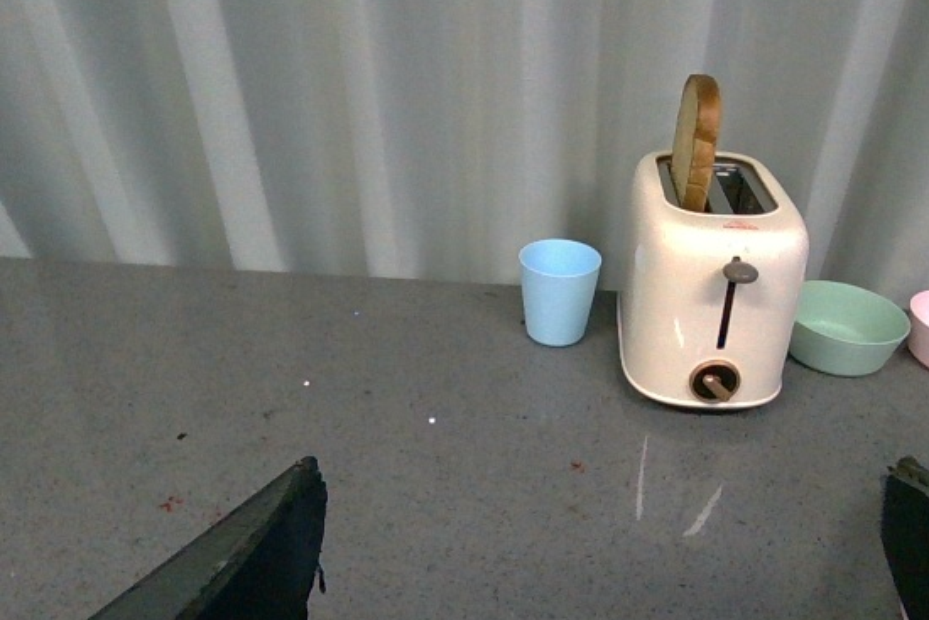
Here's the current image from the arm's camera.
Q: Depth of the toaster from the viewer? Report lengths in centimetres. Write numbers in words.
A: Fifty centimetres.
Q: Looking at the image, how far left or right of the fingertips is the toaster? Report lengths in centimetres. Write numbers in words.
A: Twelve centimetres to the right.
